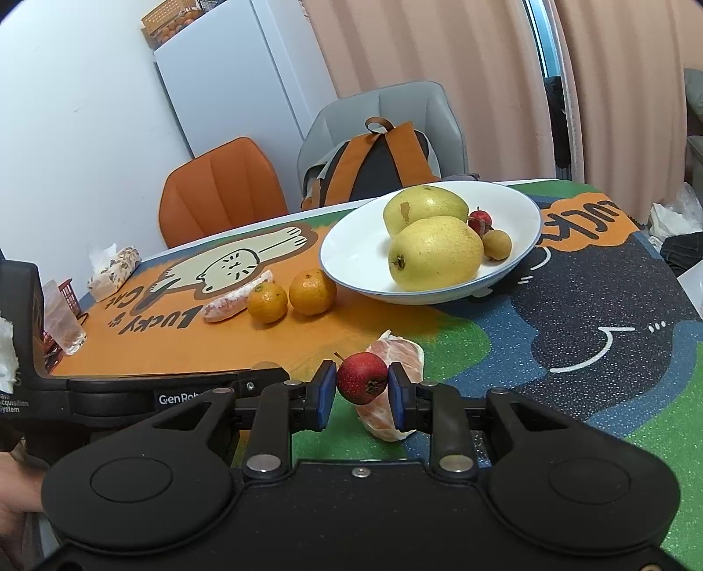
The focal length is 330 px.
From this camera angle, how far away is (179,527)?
0.114ft

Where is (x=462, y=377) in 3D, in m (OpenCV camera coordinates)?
(0.064, 0.055, 0.194)

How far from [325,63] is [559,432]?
157.1 cm

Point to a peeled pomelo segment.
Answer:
(397,356)

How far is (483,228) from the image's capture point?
289 mm

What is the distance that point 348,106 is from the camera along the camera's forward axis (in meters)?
0.813

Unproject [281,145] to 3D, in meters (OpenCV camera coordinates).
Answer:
(-0.282, -0.510, 1.059)

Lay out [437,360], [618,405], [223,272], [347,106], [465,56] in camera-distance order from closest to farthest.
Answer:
[618,405]
[437,360]
[223,272]
[347,106]
[465,56]

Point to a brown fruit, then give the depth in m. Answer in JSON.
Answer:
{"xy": [496, 244], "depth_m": 0.252}

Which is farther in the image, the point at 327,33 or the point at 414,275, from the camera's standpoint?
the point at 327,33

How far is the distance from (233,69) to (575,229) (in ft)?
3.800

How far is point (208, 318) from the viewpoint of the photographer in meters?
0.329

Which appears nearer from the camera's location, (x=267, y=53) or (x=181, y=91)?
(x=267, y=53)

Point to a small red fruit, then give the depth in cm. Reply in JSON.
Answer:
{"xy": [360, 383], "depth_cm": 12.9}

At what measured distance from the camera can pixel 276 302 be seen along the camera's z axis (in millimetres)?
290

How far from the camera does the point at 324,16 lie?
108.5cm

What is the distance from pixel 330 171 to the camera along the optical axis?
763mm

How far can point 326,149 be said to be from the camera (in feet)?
2.742

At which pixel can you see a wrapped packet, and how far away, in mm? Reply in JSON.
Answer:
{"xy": [114, 265], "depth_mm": 575}

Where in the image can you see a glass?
[61,316]

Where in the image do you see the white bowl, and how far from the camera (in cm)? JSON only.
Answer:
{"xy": [351, 245], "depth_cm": 32.6}

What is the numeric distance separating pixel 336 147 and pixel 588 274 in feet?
2.423

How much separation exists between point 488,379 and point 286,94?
3.601ft
